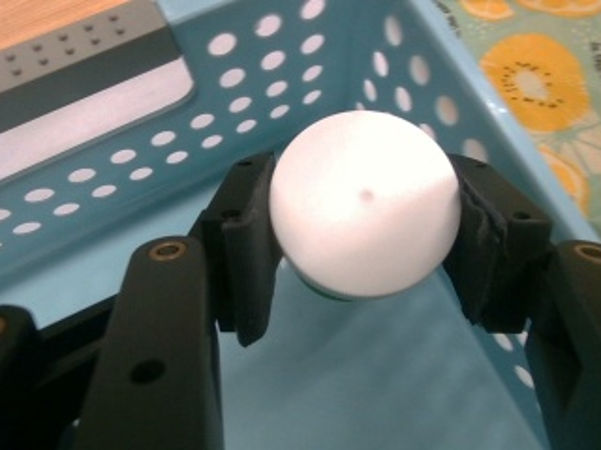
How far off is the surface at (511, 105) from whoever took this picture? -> 16.5cm.
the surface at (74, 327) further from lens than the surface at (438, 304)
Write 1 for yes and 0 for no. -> 0
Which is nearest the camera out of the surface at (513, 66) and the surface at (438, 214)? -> The surface at (438, 214).
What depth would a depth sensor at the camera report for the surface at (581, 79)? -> 16.6cm.
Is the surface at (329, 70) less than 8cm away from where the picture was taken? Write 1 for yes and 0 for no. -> 0
